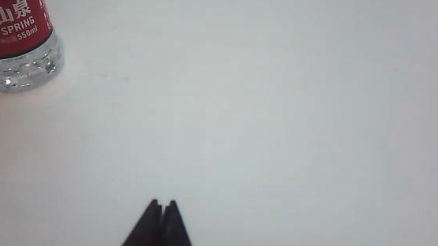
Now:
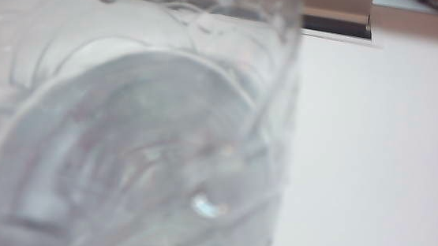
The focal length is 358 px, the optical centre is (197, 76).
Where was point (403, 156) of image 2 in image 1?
out of view
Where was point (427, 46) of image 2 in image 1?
out of view
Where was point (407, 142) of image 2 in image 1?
out of view
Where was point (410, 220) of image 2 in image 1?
out of view
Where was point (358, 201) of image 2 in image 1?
out of view
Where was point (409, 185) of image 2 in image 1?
out of view
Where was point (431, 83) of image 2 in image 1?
out of view
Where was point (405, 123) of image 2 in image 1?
out of view
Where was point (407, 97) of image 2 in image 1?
out of view
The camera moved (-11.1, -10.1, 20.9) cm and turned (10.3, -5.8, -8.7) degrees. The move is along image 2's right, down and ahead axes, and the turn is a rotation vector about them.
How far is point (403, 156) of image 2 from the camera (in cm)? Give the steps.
Match in image 1: out of view, so can't triangulate
Estimated depth ≈ 25.7 cm
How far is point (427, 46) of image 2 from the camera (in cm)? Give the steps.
Match in image 1: out of view, so can't triangulate
Estimated depth ≈ 41.6 cm
